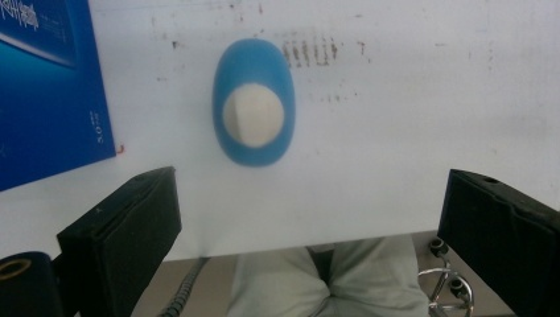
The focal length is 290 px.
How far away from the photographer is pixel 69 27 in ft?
0.875

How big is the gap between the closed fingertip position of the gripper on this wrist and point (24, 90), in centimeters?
22.7

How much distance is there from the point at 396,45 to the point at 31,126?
36.3 cm

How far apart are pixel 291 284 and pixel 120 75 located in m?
0.419

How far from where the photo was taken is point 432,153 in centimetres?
36.3

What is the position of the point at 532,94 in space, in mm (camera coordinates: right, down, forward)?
(320, -82, 360)

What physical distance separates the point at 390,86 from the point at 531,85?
184mm

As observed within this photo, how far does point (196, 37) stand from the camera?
0.319 meters

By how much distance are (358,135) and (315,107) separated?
0.064m

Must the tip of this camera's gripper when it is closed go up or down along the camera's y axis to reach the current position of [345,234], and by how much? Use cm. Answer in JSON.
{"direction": "down", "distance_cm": 9.1}

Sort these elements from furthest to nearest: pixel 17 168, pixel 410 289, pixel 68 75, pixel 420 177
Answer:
1. pixel 410 289
2. pixel 420 177
3. pixel 68 75
4. pixel 17 168

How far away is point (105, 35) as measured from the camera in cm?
31.1

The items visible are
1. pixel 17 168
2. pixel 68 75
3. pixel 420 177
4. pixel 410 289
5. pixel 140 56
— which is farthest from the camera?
pixel 410 289

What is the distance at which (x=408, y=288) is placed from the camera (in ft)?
1.728

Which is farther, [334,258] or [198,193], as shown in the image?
[334,258]

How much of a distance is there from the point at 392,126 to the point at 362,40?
0.357 feet

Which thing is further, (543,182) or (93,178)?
(543,182)

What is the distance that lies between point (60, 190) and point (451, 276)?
1.193 m

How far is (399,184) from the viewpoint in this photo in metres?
0.367

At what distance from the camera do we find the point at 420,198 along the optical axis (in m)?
0.373

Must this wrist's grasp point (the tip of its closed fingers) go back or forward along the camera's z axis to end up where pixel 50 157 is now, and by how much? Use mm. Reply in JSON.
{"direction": "forward", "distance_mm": 116}

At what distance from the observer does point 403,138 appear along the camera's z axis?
0.357 m

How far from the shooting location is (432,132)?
1.175ft

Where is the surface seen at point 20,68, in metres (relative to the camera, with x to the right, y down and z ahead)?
(-0.189, -0.066, 0.208)

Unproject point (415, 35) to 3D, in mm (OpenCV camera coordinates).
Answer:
(159, -146, 336)

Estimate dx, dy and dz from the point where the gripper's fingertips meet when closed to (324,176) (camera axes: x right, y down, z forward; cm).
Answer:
(4.5, 1.4, 24.4)

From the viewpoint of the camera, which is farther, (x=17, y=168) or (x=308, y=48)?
(x=308, y=48)
